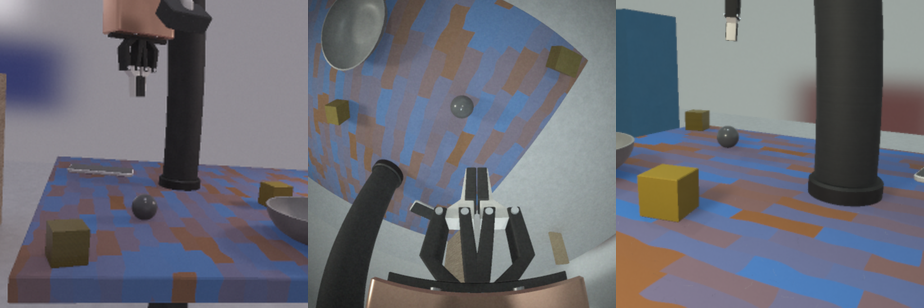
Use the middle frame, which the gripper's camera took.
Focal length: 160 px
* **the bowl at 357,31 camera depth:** 19.6 cm.
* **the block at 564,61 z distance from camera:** 17.4 cm.
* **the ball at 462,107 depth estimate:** 24.1 cm.
